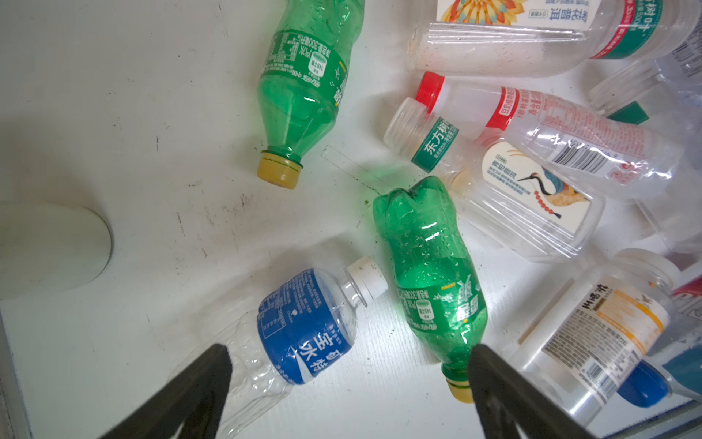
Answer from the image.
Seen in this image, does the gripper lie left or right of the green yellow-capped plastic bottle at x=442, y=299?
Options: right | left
left
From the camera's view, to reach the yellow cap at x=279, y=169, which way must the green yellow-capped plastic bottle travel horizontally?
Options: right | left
left
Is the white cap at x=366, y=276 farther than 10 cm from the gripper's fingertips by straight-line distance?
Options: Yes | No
No
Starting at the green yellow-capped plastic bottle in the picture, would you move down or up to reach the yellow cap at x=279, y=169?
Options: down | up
up
